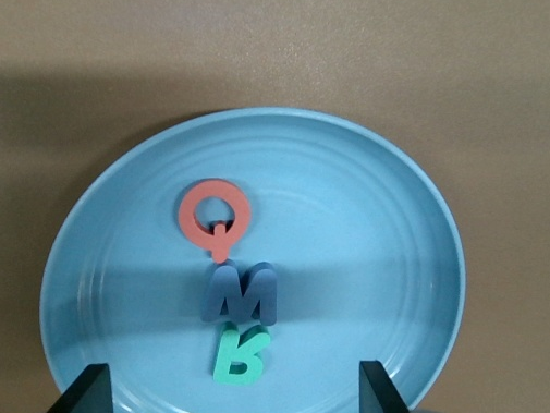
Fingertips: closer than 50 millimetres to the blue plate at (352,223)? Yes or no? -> no
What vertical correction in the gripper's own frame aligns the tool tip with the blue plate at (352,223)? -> 50 millimetres up
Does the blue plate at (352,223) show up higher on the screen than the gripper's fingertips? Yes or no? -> yes
